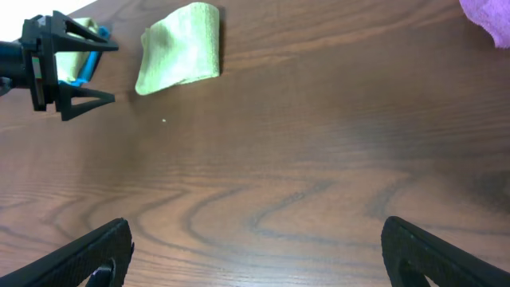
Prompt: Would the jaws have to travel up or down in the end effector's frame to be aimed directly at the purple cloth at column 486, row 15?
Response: up

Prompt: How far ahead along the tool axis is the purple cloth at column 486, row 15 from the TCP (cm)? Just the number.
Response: 22.6

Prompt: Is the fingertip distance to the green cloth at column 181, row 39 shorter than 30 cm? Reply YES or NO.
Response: NO

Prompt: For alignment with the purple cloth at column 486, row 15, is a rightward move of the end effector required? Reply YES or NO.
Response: YES

